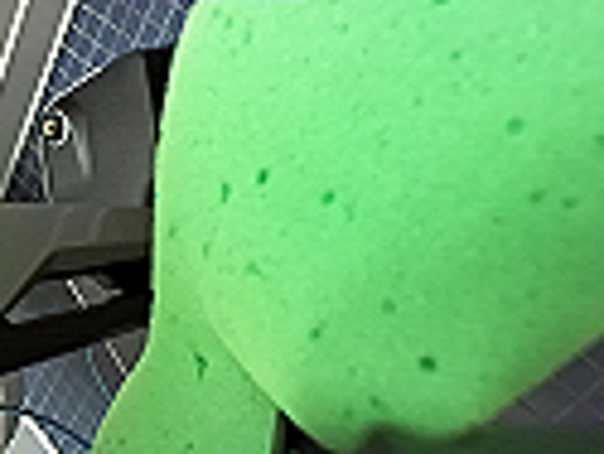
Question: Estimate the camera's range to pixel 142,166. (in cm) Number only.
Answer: 52.8

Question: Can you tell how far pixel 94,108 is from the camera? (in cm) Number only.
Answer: 56.8

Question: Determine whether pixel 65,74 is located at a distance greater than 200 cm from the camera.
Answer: No.

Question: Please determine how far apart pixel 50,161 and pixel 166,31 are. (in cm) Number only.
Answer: 40.4

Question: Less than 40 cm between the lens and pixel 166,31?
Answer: No.

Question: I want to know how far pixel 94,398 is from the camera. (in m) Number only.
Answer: 0.980

